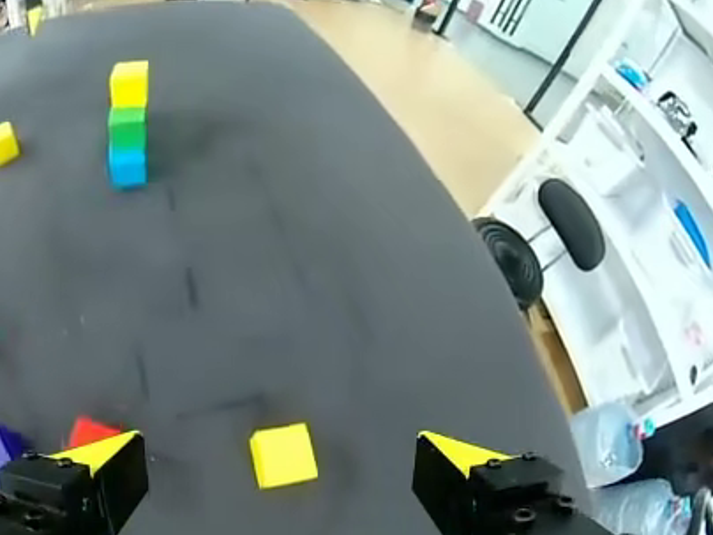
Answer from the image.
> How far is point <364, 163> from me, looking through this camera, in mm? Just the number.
395
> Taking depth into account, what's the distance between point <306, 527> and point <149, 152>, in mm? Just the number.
340
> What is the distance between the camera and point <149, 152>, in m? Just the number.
0.305
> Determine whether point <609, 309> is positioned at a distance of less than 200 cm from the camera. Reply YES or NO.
YES
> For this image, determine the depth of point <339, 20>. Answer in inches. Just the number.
119.1
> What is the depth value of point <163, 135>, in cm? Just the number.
32.5
